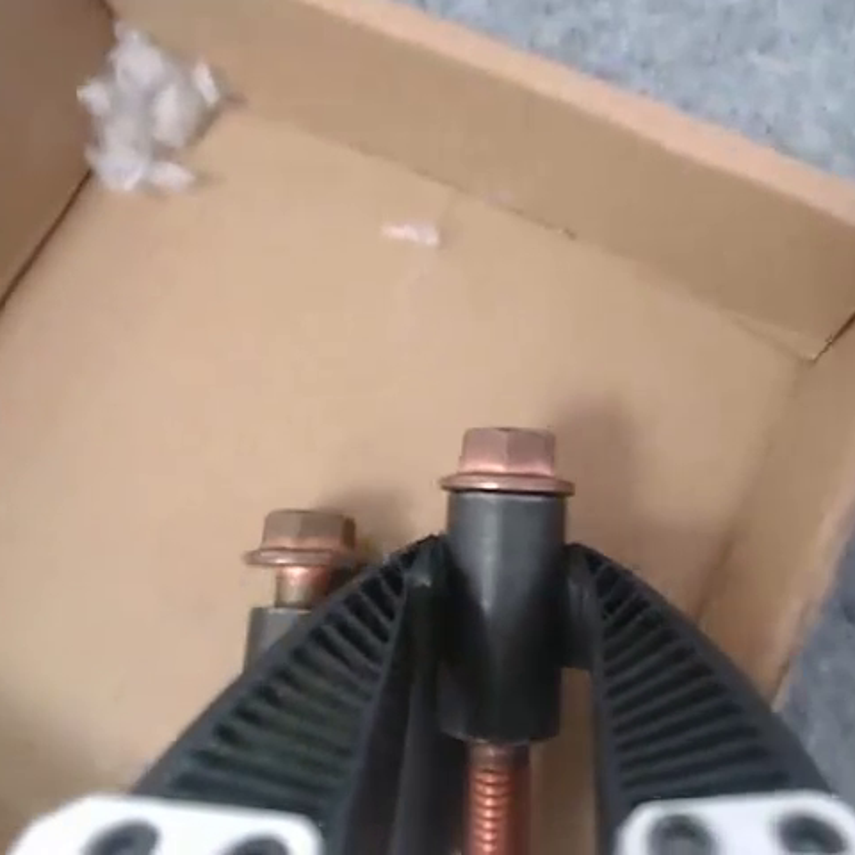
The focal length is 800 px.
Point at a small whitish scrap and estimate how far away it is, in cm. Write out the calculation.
Position in the image: (152, 102)
Endpoints: (110, 188), (175, 57)
Span in the image = sqrt((175 - 110)^2 + (188 - 57)^2) = 146 px
Physical span: about 3.0 cm
Depth = focal length * physical span / span in the image = 800 * 3.0 / 146 = 16.4 cm
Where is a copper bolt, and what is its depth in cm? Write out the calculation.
Position in the image: (307, 544)
Endpoints: (266, 520), (330, 576)
Span in the image = sqrt((330 - 266)^2 + (576 - 520)^2) = 85 px
Physical span: about 1.4 cm
Depth = focal length * physical span / span in the image = 800 * 1.4 / 85 = 13.2 cm
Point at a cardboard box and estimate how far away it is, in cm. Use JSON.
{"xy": [647, 285], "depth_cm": 15.4}
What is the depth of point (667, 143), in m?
0.125
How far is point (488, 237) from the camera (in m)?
0.158
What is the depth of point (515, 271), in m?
0.156
